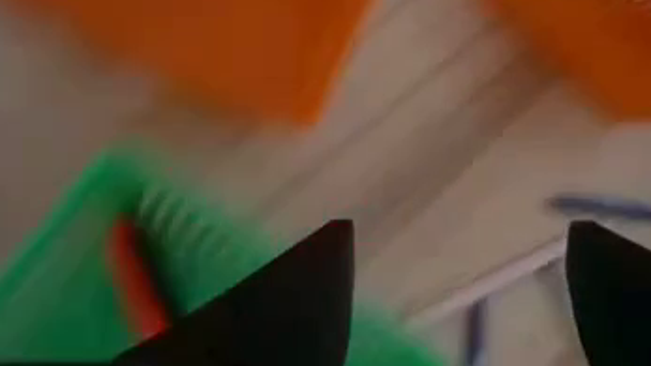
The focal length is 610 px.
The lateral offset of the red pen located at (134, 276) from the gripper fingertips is 12.2 cm to the left.
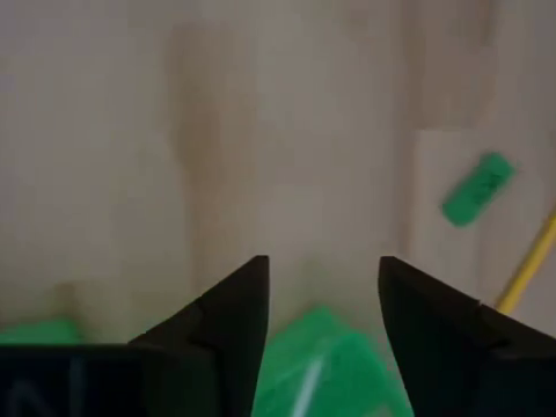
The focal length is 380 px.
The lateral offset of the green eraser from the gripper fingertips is 10.5 cm to the right.
